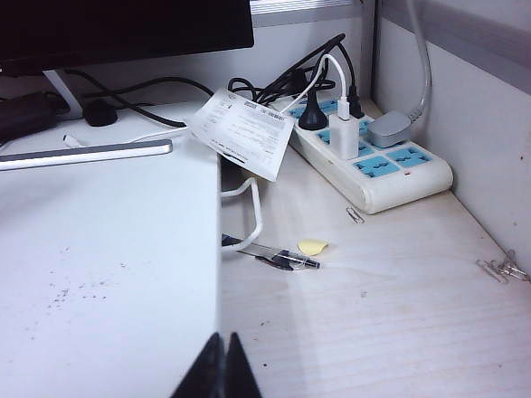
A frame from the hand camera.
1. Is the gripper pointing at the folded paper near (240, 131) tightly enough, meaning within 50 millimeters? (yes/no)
no
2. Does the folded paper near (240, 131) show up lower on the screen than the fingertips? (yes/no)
No.
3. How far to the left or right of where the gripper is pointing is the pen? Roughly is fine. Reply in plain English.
The TCP must translate sideways to align with the pen, by 16 millimeters to the right.
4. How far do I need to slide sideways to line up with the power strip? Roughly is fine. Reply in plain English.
For the fingers to line up with the power strip, the hand should shift 116 millimeters to the right.
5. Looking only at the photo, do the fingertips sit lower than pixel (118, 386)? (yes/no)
No.
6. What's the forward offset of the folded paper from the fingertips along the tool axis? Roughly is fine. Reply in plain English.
Along the gripper's pointing direction, the folded paper lies ahead of the fingertips by 346 millimeters.
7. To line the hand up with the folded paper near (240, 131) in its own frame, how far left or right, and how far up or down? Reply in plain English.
The alignment correction needed for the folded paper near (240, 131) in the gripper frame is 24 millimeters to the left and 108 millimeters down.
